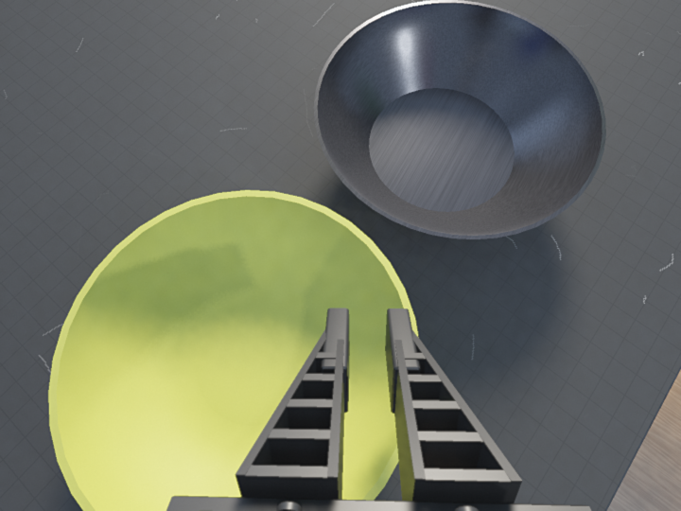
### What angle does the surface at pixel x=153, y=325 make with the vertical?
52°

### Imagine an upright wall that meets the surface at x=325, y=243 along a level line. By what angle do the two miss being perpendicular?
55°

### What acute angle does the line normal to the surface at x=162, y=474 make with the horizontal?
44°

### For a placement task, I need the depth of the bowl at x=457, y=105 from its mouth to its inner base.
3 centimetres

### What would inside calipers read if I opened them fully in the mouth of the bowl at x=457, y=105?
14 centimetres

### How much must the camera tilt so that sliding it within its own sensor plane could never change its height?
19°

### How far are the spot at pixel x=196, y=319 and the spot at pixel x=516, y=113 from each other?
21 centimetres

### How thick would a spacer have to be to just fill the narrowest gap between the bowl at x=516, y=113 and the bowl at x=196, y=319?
1 centimetre

